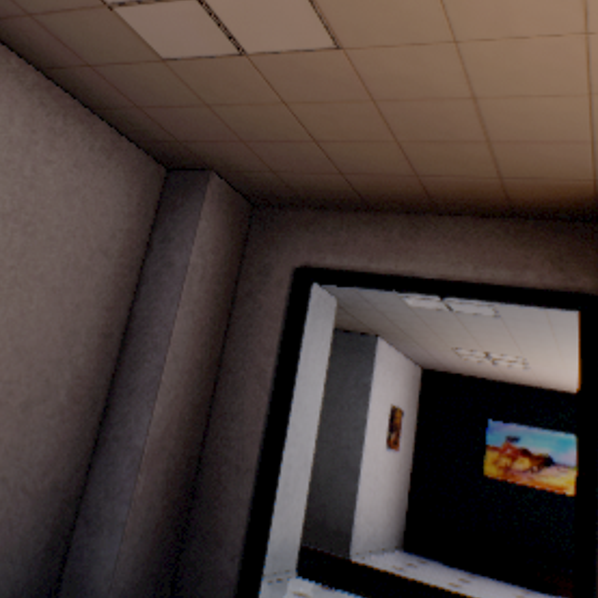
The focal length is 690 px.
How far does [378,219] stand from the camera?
519 centimetres

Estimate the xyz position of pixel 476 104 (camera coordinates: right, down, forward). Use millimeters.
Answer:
(860, -965, 3342)

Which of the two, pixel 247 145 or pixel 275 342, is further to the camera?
pixel 275 342

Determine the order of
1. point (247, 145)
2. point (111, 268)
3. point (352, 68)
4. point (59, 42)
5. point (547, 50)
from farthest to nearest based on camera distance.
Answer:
1. point (111, 268)
2. point (247, 145)
3. point (59, 42)
4. point (352, 68)
5. point (547, 50)

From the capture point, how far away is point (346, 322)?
33.9ft

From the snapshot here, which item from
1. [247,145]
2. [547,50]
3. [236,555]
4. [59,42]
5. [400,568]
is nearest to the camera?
[547,50]

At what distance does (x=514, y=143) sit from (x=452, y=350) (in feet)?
24.5

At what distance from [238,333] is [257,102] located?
7.06ft

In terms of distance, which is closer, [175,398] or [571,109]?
[571,109]

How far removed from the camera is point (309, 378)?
26.9 ft

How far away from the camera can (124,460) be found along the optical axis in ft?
15.3

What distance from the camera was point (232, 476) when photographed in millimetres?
5166

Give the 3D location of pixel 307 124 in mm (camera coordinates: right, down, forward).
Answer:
(44, -1020, 3886)

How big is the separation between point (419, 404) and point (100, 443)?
31.2 feet

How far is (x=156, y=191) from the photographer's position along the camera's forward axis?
5.03 metres

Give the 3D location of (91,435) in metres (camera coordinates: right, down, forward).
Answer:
(-1.38, 0.84, 4.74)

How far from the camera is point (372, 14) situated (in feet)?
8.90

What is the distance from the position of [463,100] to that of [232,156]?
1802 millimetres

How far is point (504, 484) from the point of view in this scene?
12.8m

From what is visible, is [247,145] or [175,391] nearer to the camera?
[247,145]

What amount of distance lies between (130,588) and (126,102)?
9.81ft

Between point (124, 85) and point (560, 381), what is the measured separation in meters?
9.70

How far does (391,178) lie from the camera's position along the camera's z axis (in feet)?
14.7
